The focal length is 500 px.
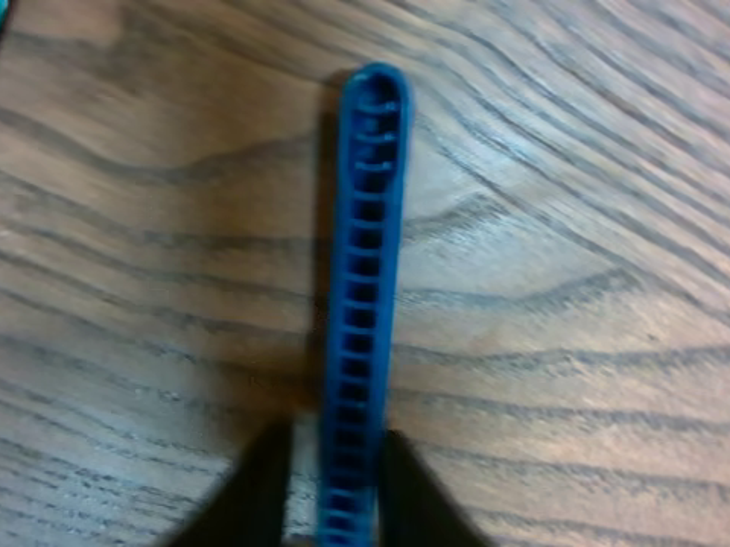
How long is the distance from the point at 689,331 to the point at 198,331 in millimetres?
99

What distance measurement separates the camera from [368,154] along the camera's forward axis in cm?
8.5

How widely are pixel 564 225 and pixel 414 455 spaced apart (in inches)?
2.04

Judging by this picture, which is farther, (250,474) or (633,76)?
(633,76)

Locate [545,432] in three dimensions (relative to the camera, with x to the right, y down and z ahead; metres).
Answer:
(0.038, 0.033, 0.106)

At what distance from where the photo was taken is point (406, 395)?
100 mm

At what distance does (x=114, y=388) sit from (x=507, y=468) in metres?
0.082

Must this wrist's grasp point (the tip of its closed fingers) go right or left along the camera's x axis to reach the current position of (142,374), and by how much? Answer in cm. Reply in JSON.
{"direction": "left", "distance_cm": 3.5}

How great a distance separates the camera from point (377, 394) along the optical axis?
0.093 meters

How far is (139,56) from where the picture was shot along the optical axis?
0.080 m

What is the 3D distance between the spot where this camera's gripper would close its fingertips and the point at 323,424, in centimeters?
0.5

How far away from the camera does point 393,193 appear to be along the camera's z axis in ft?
0.278

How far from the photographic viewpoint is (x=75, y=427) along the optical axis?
0.092m

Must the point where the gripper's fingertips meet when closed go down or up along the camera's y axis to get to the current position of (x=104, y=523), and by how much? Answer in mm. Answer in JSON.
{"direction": "down", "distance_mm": 17}

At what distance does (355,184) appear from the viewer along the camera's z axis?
0.086m

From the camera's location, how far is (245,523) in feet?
0.206

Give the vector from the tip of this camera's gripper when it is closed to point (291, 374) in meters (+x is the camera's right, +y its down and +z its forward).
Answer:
(-0.007, -0.014, 0.001)

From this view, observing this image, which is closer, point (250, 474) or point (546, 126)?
point (250, 474)

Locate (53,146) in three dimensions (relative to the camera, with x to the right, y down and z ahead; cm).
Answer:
(-5.4, -2.2, 8.1)

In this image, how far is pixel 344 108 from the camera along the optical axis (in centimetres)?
8.3

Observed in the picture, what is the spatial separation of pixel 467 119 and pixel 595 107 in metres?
0.024

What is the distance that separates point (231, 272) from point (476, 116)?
0.173 ft

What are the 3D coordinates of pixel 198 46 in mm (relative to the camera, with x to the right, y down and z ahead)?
(-28, -38, 81)

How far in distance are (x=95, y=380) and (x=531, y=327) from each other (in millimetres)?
86
